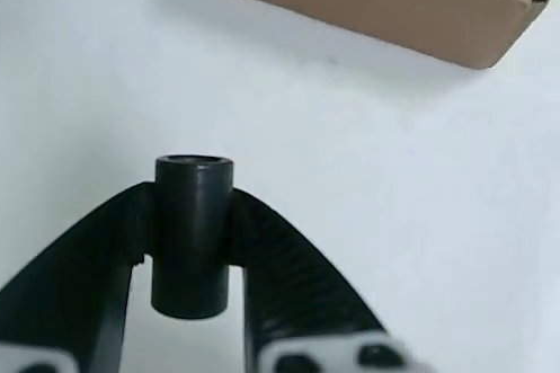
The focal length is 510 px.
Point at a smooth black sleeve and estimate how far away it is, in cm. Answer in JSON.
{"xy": [192, 248], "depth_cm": 12.9}
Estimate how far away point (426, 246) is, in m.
0.266
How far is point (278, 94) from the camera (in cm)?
31.8
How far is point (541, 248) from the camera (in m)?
0.257
